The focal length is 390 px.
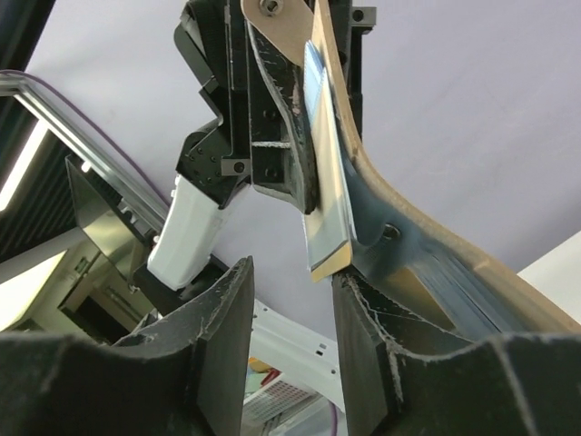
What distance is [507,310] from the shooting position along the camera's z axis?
0.313 feet

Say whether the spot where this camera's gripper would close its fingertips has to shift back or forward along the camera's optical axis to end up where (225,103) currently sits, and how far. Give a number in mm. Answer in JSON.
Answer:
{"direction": "forward", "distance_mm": 157}

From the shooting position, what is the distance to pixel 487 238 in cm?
67.8

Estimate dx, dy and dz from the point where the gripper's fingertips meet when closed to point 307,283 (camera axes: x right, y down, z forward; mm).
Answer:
(34, 118, 656)

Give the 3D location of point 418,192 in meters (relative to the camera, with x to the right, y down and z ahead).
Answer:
(0.225, -0.045, 0.682)

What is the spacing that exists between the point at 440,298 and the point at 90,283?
18.116ft

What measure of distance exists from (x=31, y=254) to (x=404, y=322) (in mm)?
5097

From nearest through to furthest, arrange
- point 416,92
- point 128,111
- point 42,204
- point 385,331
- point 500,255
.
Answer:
point 385,331
point 416,92
point 500,255
point 128,111
point 42,204

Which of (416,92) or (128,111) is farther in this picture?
(128,111)

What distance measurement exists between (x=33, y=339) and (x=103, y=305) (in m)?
5.76

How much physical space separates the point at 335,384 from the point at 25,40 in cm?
305.0

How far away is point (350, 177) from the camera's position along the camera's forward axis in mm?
105

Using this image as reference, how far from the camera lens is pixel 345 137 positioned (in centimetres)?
10.5

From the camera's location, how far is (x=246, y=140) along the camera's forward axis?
225 millimetres

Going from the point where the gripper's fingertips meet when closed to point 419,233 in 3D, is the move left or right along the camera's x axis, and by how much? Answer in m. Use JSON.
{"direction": "right", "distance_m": 0.032}

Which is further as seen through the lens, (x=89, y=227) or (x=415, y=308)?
(x=89, y=227)

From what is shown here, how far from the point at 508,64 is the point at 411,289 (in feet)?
1.99

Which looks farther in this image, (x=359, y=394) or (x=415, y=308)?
(x=415, y=308)

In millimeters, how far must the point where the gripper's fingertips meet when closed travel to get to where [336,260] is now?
29

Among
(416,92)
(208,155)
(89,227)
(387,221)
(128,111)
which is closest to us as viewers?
(387,221)

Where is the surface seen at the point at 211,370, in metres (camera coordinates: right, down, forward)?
(-0.014, 0.027, 0.070)

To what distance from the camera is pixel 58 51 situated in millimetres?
752

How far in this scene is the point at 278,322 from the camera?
1.589ft

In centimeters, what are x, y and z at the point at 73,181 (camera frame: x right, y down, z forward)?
(-40.0, -6.8, 72.9)

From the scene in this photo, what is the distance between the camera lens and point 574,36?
0.55 meters

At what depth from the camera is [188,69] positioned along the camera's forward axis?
69.7cm

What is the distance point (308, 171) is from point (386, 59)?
0.56 metres
